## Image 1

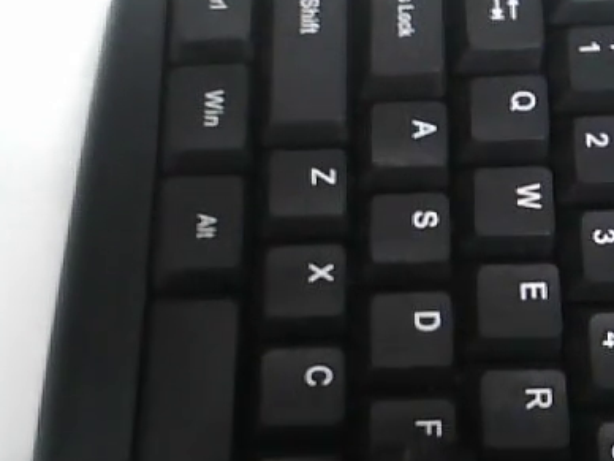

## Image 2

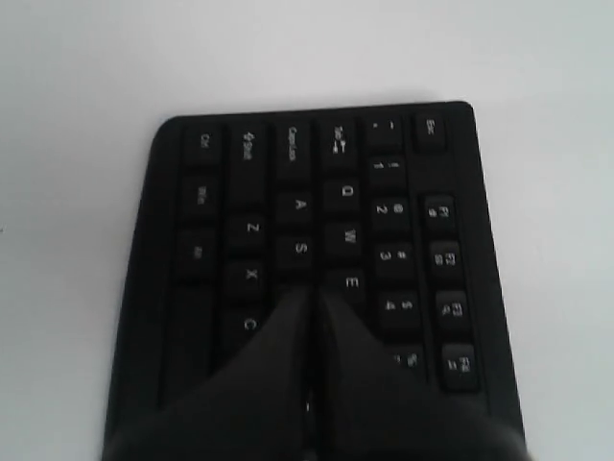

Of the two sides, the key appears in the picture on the left.
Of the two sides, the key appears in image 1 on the left.
